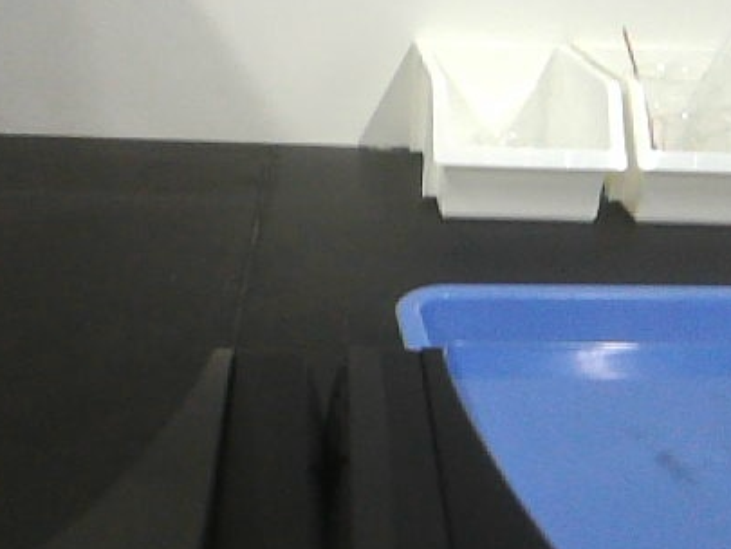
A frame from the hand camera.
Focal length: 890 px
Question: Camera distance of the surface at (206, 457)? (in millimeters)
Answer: 92 millimeters

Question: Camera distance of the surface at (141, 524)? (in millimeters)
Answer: 81 millimeters

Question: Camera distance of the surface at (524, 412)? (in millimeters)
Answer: 486 millimeters

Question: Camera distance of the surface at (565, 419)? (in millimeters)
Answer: 483 millimeters

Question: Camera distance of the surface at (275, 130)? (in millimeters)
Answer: 932 millimeters

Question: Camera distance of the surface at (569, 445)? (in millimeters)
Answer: 462 millimeters

